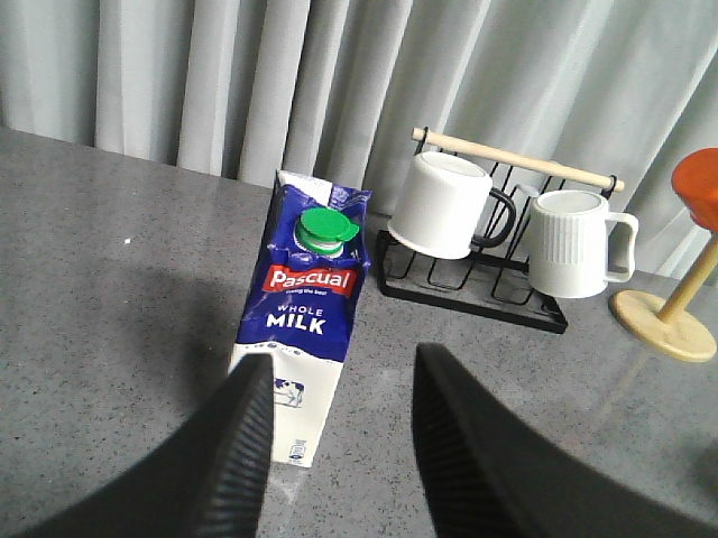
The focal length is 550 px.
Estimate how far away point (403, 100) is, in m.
0.745
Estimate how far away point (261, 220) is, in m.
0.687
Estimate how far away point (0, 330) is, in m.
0.438
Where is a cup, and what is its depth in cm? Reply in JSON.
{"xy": [567, 234], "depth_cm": 56.9}
